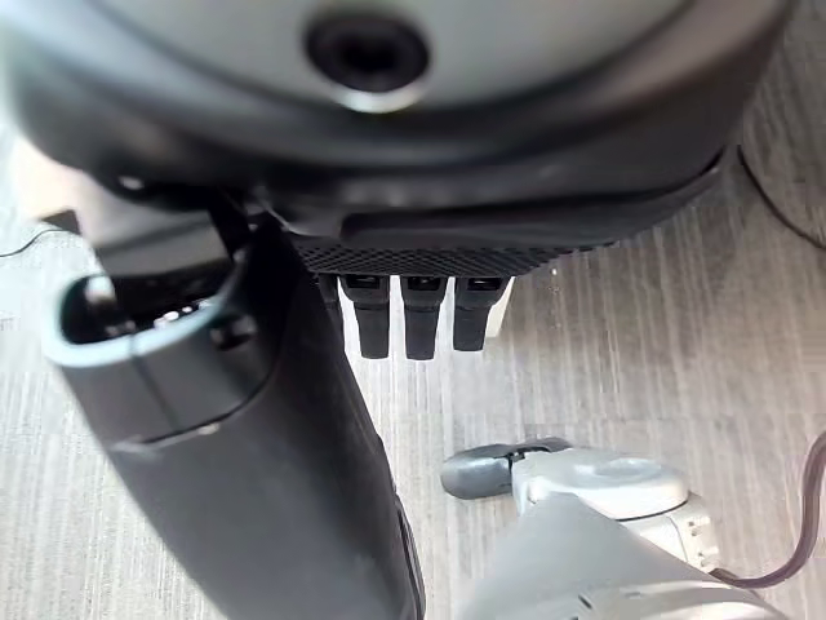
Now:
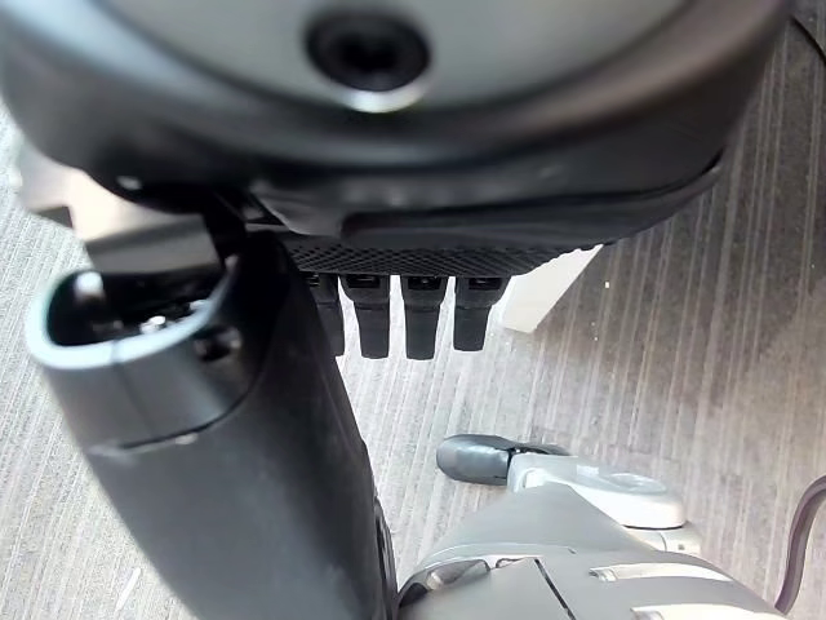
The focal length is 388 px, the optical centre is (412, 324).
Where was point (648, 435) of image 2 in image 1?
[635, 402]
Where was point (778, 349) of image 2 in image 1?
[730, 287]
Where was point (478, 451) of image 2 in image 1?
[478, 465]
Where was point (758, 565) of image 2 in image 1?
[777, 499]
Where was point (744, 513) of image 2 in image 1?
[747, 452]
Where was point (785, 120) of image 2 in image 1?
hidden
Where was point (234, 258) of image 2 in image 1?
on the gripper
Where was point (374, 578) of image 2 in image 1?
on the gripper
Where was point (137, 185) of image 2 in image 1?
on the gripper
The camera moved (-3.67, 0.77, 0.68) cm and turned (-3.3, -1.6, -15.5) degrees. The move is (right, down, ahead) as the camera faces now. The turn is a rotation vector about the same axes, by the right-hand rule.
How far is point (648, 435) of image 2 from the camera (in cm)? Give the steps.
Match in image 1: (635, 402)
Lens distortion: small
With the camera's turn undone = (635, 402) rotated by (3.3, 1.6, 15.5) degrees = (620, 438)
Parallax in x = 620 - 648 = -28 px
Pixels from centre = 620 - 412 = 208 px
Depth = (focal length · move right - pixels from centre · move ahead) / parallax = (388 · (-3.67) - 208 · 0.68) / (-28) = (-1423.96 - 141.44) / (-28) = -1565.4 / (-28) = 55.9 cm
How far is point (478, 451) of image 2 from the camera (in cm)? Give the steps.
Match in image 1: (478, 465)
Lens distortion: small
With the camera's turn undone = (478, 465) rotated by (3.3, 1.6, 15.5) degrees = (451, 455)
Parallax in x = 451 - 478 = -27 px
Pixels from centre = 451 - 412 = 39 px
Depth = (focal length · move right - pixels from centre · move ahead) / parallax = (388 · (-3.67) - 39 · 0.68) / (-27) = (-1423.96 - 26.52) / (-27) = -1450.48 / (-27) = 53.7 cm
